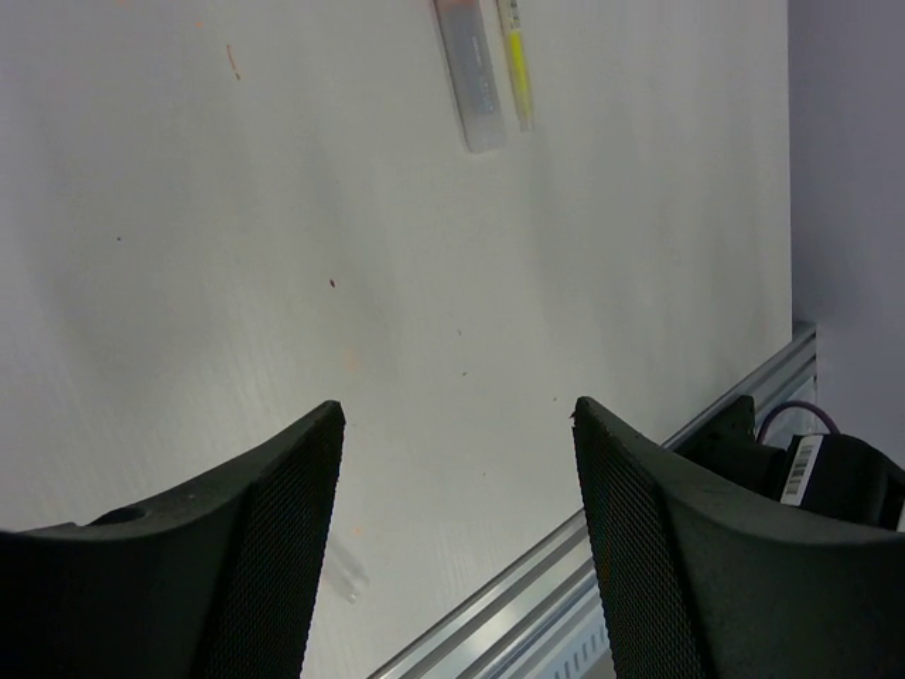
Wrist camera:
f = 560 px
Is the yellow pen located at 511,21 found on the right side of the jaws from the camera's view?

Yes.

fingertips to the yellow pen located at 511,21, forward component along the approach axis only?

Approximately 25.2 centimetres.

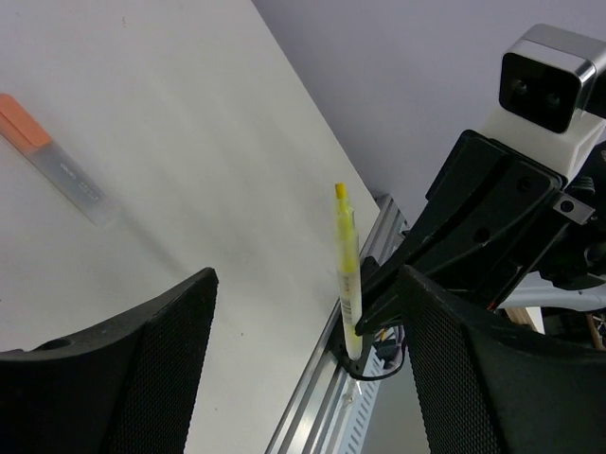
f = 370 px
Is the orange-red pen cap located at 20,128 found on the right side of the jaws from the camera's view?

No.

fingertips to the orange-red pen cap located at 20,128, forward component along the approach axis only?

Approximately 14.6 centimetres.

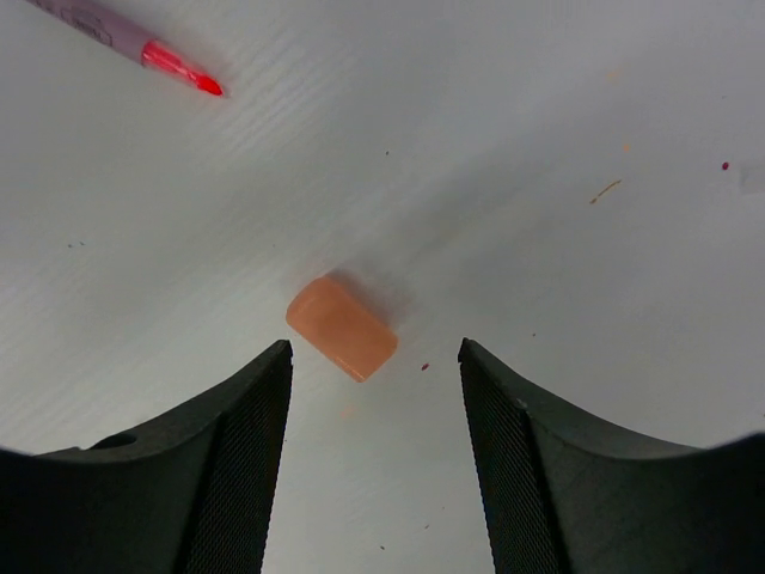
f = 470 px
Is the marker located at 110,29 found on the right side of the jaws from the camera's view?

No.

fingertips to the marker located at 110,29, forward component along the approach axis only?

Approximately 8.2 centimetres.

